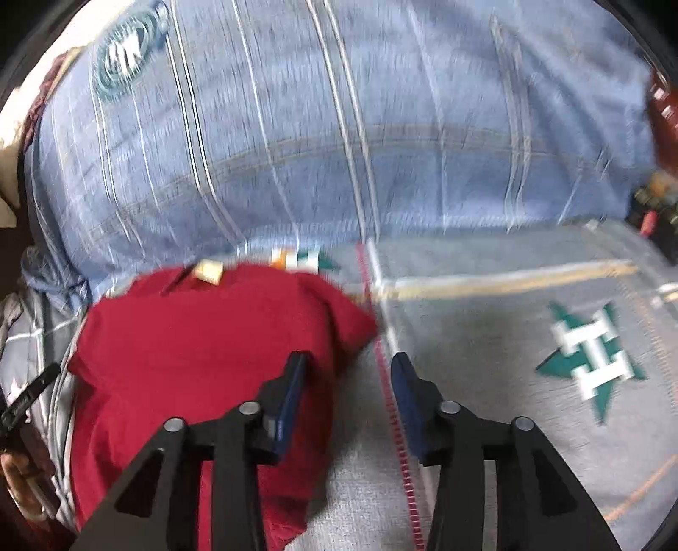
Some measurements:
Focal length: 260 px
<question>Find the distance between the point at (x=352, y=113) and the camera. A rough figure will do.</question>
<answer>It's about 22 cm away.</answer>
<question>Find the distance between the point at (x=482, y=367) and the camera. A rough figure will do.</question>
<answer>It's about 16 cm away.</answer>
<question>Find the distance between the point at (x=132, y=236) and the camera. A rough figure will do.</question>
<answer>It's about 31 cm away.</answer>
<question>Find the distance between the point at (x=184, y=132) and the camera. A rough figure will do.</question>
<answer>It's about 24 cm away.</answer>
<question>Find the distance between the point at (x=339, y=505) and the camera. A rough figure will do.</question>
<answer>It's about 12 cm away.</answer>
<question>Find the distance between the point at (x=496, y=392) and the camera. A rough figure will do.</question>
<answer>It's about 14 cm away.</answer>
